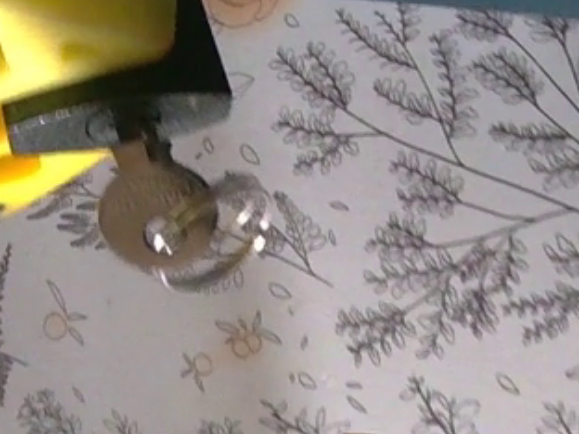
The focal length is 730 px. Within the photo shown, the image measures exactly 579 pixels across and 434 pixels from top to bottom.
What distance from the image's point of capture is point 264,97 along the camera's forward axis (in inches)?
7.61

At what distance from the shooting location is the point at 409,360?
174mm

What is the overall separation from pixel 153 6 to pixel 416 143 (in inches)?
3.52

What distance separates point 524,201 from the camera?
16.3 centimetres

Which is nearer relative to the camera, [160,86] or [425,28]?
[160,86]

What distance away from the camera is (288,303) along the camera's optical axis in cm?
18.8

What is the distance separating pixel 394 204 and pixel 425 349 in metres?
0.036

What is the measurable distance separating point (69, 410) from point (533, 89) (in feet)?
0.519

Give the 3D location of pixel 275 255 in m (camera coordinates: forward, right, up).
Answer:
(0.190, -0.003, -0.010)

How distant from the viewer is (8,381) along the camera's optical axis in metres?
0.229

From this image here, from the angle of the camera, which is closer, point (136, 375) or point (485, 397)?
point (485, 397)

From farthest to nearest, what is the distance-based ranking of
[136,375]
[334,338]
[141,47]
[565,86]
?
1. [136,375]
2. [334,338]
3. [565,86]
4. [141,47]

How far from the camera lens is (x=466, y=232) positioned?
0.553 ft

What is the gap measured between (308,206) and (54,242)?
0.277ft

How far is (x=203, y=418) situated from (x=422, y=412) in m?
0.061

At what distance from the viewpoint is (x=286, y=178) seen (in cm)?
19.0

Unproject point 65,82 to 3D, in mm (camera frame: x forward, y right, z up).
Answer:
(97, -29, 18)

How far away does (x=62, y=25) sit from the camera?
0.287 ft

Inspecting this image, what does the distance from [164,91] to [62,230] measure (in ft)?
0.433

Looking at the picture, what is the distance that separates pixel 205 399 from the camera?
198 mm

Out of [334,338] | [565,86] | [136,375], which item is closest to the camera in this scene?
[565,86]

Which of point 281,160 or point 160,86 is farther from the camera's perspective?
point 281,160

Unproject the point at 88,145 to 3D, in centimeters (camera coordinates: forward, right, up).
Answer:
(10.6, -2.9, 1.0)
